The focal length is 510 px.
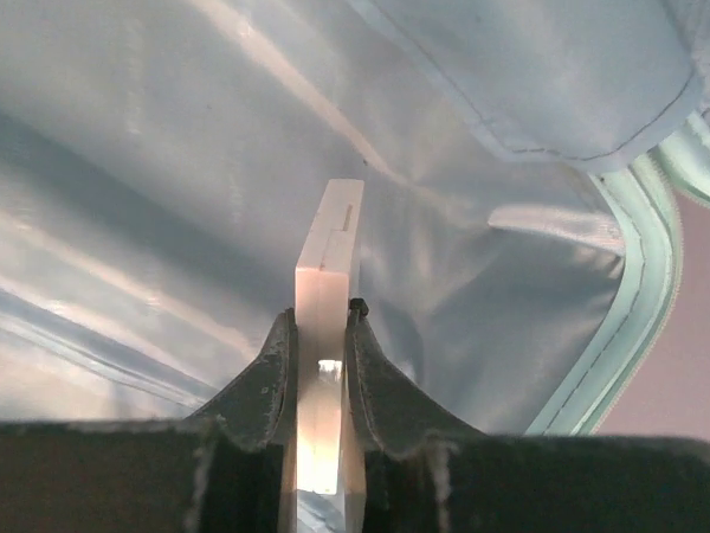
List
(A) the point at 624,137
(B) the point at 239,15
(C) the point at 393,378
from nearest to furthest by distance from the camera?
(C) the point at 393,378 < (A) the point at 624,137 < (B) the point at 239,15

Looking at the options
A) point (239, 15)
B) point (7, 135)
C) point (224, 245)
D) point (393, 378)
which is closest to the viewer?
point (393, 378)

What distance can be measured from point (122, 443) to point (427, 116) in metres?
0.20

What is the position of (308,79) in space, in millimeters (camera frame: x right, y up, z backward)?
(-22, 85, -231)

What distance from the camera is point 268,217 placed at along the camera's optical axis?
24.8cm

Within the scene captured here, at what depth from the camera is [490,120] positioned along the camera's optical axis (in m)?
0.19

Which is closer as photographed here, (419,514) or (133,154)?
(419,514)

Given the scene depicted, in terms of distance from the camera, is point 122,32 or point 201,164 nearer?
point 122,32

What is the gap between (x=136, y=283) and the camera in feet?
0.72

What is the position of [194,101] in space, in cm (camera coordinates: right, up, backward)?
(-7.1, 7.3, -22.0)

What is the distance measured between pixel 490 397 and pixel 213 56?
198 millimetres

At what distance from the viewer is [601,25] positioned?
5.79 inches

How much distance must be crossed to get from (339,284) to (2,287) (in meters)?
0.17

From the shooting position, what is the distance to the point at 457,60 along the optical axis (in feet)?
0.55

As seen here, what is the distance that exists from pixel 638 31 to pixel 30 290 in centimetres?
24.0

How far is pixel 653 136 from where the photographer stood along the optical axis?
0.17 meters

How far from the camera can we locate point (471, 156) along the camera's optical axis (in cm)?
22.7

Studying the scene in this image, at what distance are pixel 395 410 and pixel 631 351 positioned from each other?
16.9cm

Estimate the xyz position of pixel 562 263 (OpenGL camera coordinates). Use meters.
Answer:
(0.096, 0.001, -0.242)

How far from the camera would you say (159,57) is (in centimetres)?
20.9

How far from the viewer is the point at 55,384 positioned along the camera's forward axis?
0.23 meters

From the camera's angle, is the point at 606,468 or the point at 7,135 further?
the point at 7,135

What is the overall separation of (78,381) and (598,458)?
0.25 metres
